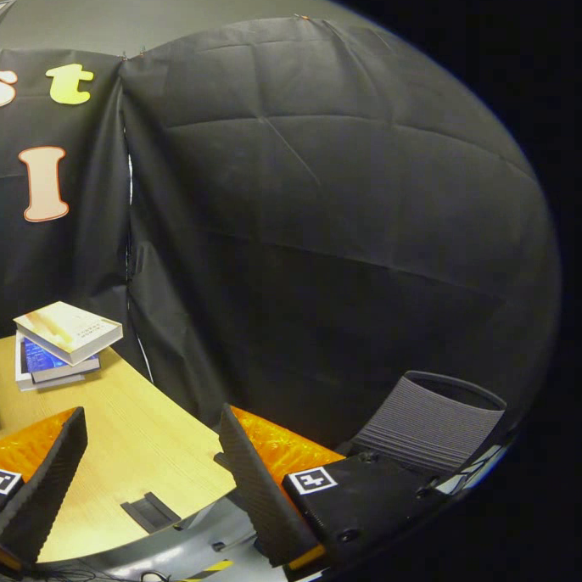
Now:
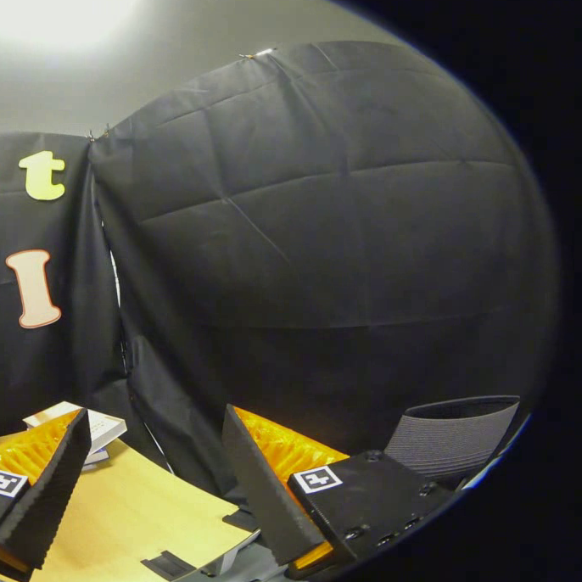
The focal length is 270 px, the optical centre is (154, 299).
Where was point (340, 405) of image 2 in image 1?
[343, 345]
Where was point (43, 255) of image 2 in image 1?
[58, 152]
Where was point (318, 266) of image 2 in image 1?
[348, 197]
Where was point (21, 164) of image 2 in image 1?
[48, 73]
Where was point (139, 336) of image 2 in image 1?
[146, 242]
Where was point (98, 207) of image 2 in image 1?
[123, 115]
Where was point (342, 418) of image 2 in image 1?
[341, 361]
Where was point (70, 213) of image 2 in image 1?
[92, 120]
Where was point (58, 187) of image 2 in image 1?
[84, 94]
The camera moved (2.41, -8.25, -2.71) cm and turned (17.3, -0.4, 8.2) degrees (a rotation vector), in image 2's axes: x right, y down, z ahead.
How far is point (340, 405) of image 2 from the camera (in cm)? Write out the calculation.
Same point in image 1: (343, 345)
Lens distortion: too large to triangulate
Estimated depth ≈ 48.6 cm
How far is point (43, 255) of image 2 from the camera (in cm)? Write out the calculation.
Same point in image 1: (58, 152)
Lens distortion: too large to triangulate
Estimated depth ≈ 93.7 cm
